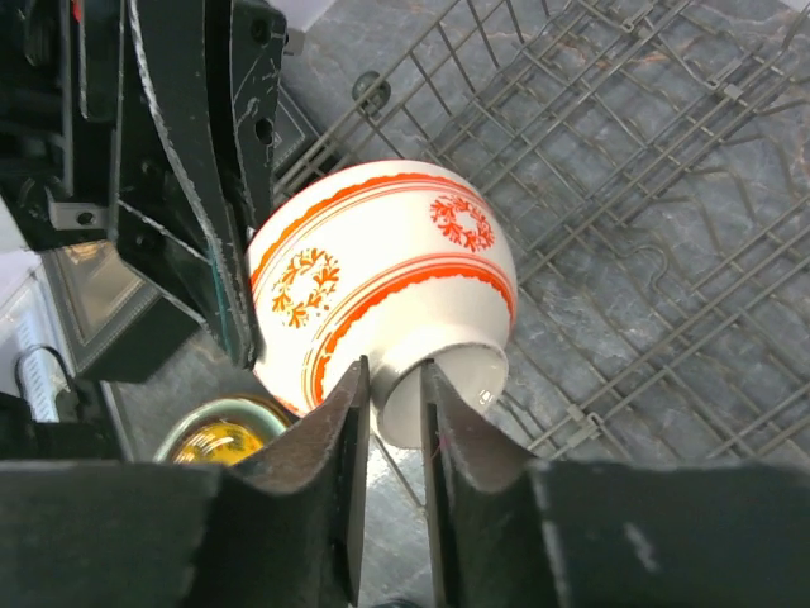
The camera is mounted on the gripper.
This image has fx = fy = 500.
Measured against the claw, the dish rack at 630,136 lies right.
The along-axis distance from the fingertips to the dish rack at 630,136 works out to two hundred sixty-three millimetres.
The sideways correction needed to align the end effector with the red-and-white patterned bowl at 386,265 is three millimetres left.
